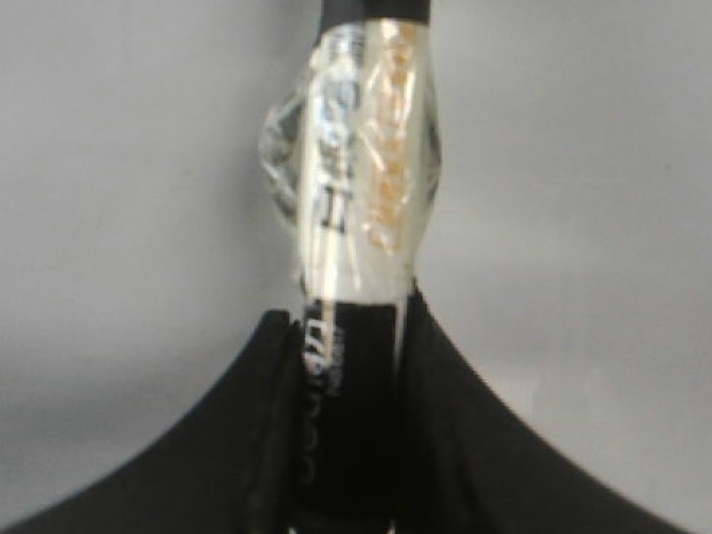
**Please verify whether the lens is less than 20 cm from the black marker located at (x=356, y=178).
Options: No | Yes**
Yes

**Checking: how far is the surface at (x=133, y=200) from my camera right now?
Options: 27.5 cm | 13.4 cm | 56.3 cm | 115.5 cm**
13.4 cm

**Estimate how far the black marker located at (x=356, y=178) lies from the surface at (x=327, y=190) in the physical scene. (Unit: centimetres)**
0.5 cm.

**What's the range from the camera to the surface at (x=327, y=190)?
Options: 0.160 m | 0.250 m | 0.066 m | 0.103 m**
0.103 m

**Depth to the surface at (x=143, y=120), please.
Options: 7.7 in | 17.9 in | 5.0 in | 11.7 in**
5.0 in

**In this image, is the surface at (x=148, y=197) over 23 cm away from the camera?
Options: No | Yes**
No

